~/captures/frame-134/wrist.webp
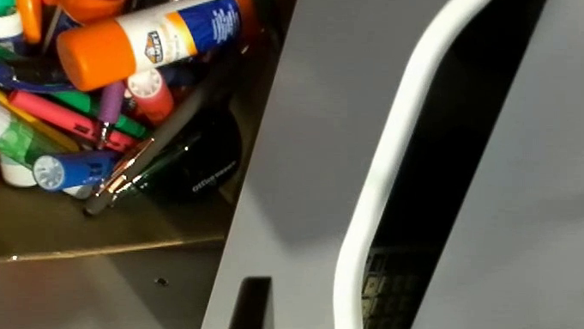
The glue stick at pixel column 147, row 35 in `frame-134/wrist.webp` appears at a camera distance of 30.5 centimeters.
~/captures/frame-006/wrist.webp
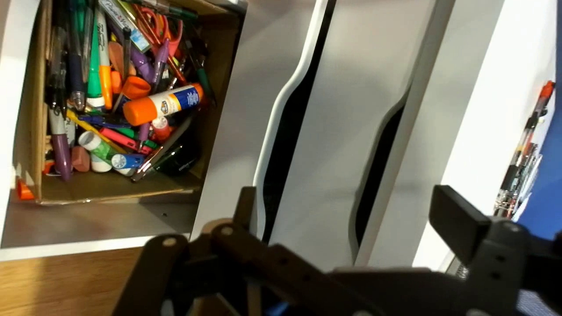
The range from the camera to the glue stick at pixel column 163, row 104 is 37.1 centimeters.
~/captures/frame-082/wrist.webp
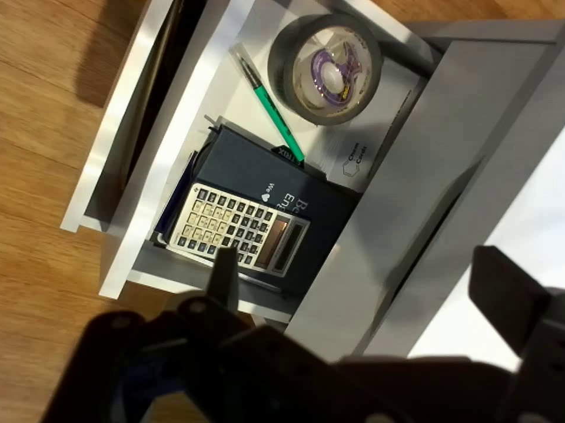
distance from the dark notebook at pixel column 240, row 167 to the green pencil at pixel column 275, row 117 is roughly 6.3 centimeters
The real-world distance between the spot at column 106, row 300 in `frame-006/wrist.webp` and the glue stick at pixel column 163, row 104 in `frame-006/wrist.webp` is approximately 75.1 centimeters.
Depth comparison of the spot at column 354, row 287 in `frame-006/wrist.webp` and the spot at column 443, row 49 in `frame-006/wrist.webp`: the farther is the spot at column 443, row 49 in `frame-006/wrist.webp`.
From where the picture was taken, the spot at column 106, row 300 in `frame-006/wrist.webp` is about 87.2 centimeters away.
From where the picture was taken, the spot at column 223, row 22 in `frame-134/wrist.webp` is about 32.9 centimeters away.
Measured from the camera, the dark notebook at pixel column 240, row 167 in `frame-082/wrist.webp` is 42.8 centimeters away.
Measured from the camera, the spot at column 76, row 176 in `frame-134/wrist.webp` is 32.4 centimeters away.
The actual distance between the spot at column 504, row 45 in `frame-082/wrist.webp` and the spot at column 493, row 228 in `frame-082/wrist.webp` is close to 15.2 centimeters.
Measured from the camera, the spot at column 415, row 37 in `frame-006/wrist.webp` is 26.8 centimeters away.
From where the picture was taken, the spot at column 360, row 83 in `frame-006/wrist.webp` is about 29.9 centimeters away.
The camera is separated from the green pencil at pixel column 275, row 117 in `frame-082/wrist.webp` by 43.8 centimeters.
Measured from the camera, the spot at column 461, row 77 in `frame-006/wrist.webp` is 23.3 centimeters away.
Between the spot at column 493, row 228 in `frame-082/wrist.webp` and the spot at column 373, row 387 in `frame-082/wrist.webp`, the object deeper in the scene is the spot at column 493, row 228 in `frame-082/wrist.webp`.
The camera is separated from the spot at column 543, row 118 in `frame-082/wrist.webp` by 26.1 centimeters.
